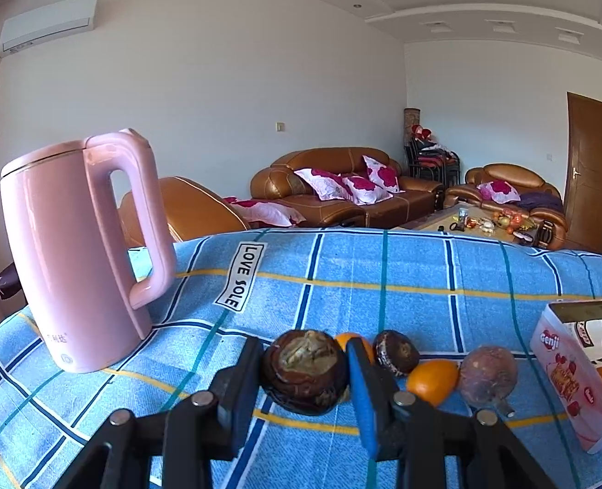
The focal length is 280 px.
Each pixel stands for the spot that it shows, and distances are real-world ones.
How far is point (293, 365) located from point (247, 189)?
8.152 feet

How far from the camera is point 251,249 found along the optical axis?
33.4 centimetres

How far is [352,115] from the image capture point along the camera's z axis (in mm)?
3155

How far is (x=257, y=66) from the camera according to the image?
221.3 cm

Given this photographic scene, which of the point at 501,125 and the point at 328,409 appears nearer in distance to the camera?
the point at 328,409

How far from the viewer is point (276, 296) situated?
28.3 centimetres

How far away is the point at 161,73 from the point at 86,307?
222.9 centimetres

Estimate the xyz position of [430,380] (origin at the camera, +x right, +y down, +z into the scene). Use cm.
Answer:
(8.9, 9.1, 16.1)

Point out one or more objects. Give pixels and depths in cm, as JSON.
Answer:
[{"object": "blue checked cloth-covered table", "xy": [358, 282], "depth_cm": 28.8}, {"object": "dark brown wrinkled round fruit", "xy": [305, 376], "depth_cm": 9.3}]

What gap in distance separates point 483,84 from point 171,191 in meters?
4.251

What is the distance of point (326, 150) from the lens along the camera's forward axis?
9.014 feet

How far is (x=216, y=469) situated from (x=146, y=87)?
231.4cm

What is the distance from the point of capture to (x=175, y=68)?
1748mm

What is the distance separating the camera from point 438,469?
0.136ft

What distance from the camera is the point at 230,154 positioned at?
7.485 ft

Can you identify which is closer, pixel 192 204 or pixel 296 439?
pixel 296 439

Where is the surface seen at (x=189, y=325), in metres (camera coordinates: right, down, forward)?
(-0.111, 0.077, 0.255)

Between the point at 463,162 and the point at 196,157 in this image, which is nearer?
the point at 196,157
